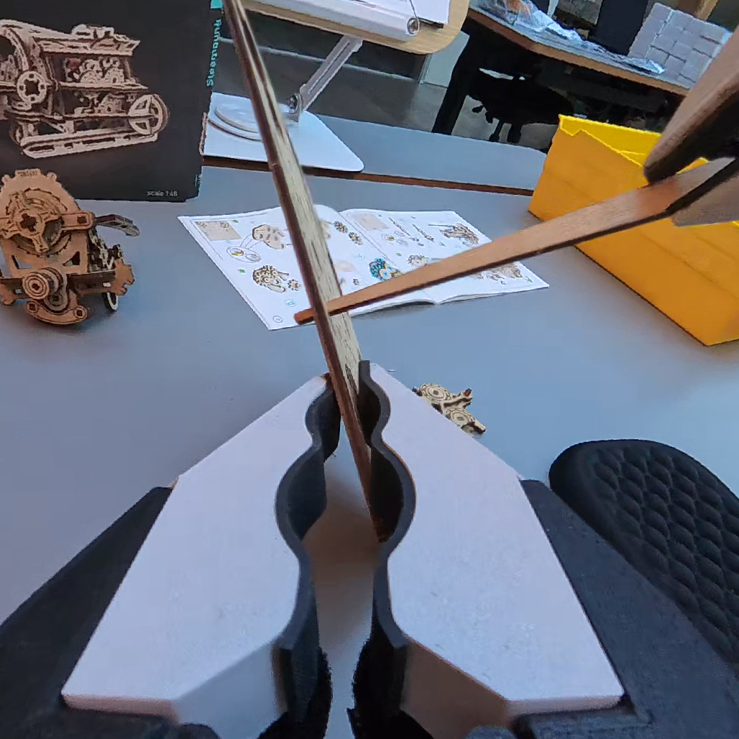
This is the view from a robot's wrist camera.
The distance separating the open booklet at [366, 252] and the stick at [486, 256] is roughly 35 centimeters.
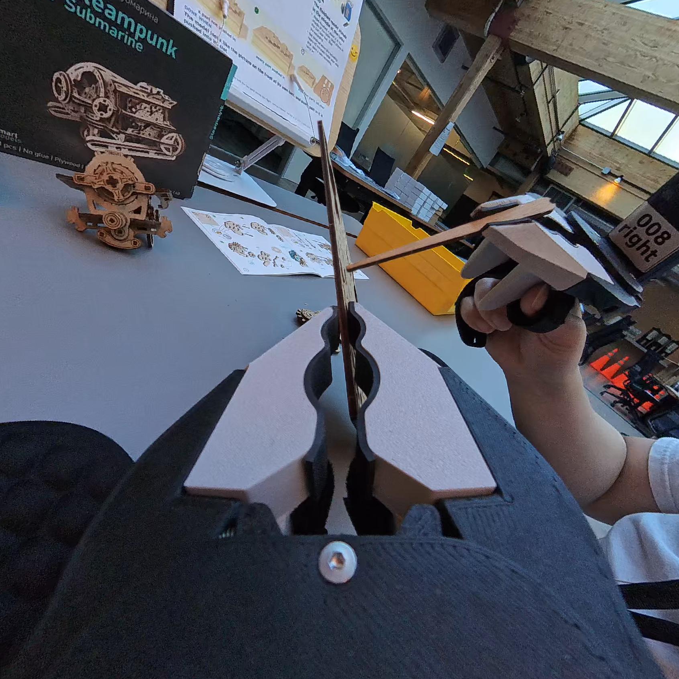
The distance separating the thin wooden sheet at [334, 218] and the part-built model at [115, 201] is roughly 21 centimeters.
